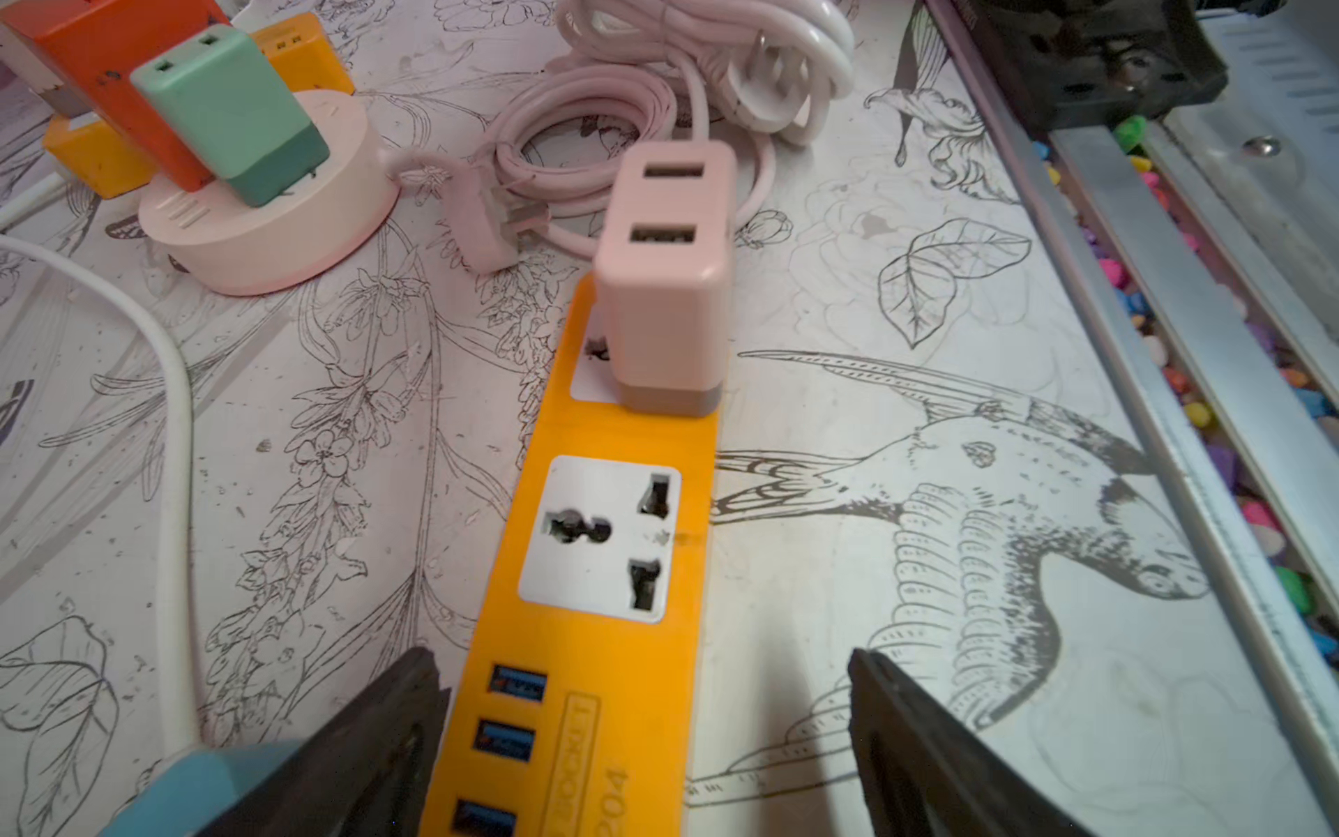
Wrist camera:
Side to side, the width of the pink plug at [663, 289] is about 3.3 cm.
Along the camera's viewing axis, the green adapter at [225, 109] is 17.1 cm out.
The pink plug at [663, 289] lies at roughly 10.9 cm from the camera.
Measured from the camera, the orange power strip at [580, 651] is 11.4 cm away.
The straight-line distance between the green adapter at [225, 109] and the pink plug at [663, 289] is 18.6 cm.
